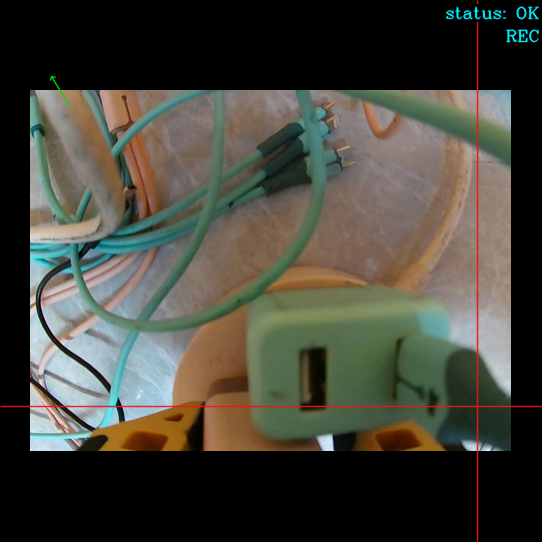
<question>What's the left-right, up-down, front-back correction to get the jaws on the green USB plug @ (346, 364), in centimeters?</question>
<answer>To land the fingertips on the green USB plug @ (346, 364), translate the gripper 2 cm right, 4 cm up and 2 cm back.</answer>
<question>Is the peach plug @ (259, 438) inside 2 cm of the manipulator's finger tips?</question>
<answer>No</answer>
